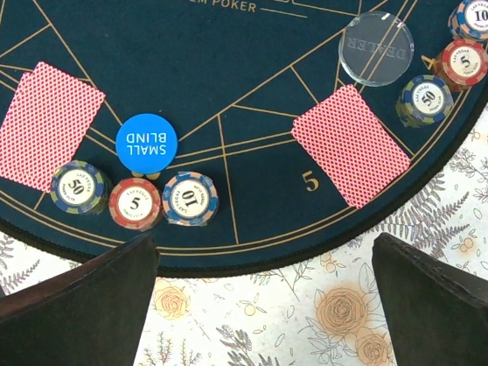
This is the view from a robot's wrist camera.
Prompt: Which should a helper touch first if told to work through the objects from right to left in this photo, the blue SMALL BLIND disc at x=147, y=137 or the red-backed card at x=338, y=131?
Response: The red-backed card

Prompt: If a robot that mixes up left and right were told to grab the one on the right in this view, which of the red-backed card at x=338, y=131 or the blue SMALL BLIND disc at x=147, y=137 would it grab?
Response: The blue SMALL BLIND disc

